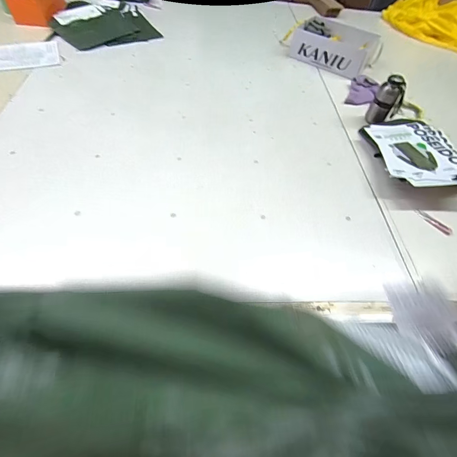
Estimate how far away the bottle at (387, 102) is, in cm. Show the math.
Edges: (400, 75), (375, 124)
Actual size ≈ 20.0 cm
Apparent size = √((400 - 375)² + (124 - 75)²) = 55 px
Focal length ≈ 270 px
Depth = focal length × actual size / apparent size = 270 × 20.0 / 55 = 98.2 cm
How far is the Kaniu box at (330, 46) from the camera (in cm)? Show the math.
Edges: (293, 32), (374, 60)
Actual size ≈ 40.9 cm
Apparent size = √((374 - 293)² + (60 - 32)²) = 86 px
Depth = focal length × actual size / apparent size = 270 × 40.9 / 86 = 128.4 cm
